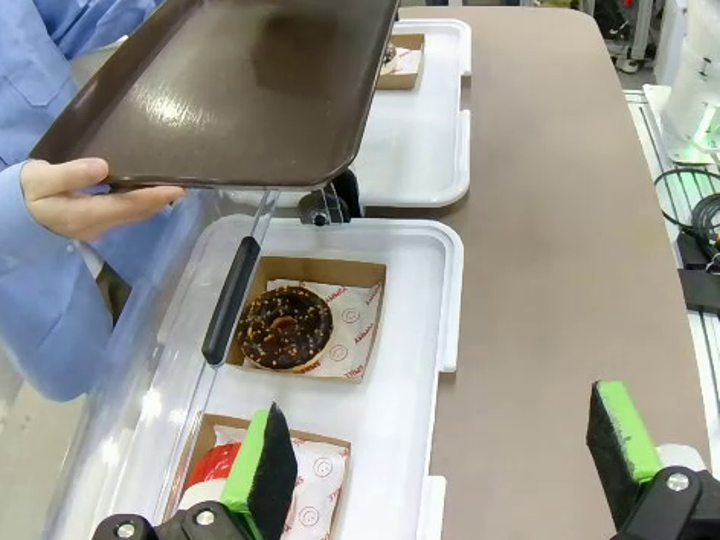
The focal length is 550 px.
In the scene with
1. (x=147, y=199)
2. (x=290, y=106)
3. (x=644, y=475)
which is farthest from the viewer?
(x=290, y=106)

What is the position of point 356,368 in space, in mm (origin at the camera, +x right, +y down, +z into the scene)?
(-4, 93, 518)

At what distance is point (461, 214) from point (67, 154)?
0.428 metres

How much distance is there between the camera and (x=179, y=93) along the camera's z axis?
1.582 ft

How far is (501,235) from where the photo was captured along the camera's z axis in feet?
1.987

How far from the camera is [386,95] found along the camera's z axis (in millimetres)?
793

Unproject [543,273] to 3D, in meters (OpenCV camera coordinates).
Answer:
(0.195, 0.005, 0.565)

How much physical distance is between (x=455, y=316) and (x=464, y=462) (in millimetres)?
139

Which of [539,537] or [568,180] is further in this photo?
[568,180]

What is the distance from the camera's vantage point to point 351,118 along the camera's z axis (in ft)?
1.362

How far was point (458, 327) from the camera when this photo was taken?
21.25 inches

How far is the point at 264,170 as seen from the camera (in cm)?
39.4

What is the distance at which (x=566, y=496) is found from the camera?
1.377ft

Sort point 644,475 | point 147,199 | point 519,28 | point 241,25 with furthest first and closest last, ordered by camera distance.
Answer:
point 519,28
point 241,25
point 147,199
point 644,475

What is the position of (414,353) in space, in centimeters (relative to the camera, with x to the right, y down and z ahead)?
(5.1, 7.9, 52.0)

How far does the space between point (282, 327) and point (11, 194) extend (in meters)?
0.282

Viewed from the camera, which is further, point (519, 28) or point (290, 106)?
point (519, 28)

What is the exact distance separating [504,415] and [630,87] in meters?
2.128

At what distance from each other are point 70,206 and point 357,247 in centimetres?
31.7

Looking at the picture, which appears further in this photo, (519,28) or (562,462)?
(519,28)

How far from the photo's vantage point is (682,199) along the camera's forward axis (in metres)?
0.792

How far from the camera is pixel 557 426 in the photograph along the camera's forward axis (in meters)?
0.461

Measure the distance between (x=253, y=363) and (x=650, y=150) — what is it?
0.767 metres
